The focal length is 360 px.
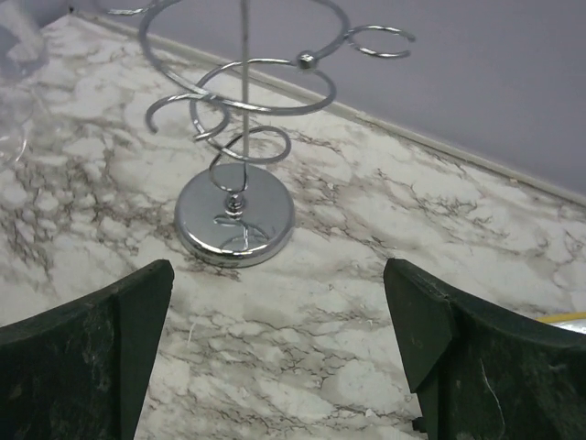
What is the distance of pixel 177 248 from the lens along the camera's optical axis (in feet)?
1.380

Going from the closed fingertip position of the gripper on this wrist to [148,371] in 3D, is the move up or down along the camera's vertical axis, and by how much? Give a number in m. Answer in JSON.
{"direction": "down", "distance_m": 0.033}

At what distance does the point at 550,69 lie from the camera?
1.480 feet

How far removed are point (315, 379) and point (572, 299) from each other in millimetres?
340

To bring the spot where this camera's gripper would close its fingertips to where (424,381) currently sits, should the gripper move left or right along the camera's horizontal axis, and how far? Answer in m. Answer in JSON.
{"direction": "right", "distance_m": 0.046}

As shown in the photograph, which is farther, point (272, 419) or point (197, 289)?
point (197, 289)

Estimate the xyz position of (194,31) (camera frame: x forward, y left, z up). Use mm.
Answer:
(630, 177, 334)

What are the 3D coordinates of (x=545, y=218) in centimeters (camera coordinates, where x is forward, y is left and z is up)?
(51.2, -35.9, 0.4)

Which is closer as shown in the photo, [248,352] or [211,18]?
[248,352]

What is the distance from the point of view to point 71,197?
1.454ft

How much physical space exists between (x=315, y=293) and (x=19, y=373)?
0.356 meters

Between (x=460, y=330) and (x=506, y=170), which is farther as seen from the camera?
(x=506, y=170)

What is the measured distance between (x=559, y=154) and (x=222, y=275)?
1.685 feet

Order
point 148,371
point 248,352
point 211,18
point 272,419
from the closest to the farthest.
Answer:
point 148,371, point 272,419, point 248,352, point 211,18

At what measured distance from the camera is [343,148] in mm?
547

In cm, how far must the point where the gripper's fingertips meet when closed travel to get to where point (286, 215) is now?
29.2

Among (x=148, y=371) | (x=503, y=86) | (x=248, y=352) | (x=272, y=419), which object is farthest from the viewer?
(x=503, y=86)

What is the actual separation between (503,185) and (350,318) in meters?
0.333

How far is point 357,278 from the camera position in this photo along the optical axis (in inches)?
16.75

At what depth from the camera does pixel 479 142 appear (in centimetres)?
56.6

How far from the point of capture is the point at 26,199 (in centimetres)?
43.5

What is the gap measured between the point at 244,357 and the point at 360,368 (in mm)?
118

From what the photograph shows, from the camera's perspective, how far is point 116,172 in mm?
473

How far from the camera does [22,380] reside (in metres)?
0.065

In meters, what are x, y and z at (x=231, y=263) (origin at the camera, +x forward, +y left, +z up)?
(0.410, 0.072, -0.047)

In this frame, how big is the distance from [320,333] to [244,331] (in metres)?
0.079

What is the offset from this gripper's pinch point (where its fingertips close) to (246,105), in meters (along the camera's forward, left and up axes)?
(0.078, 0.023, 0.091)
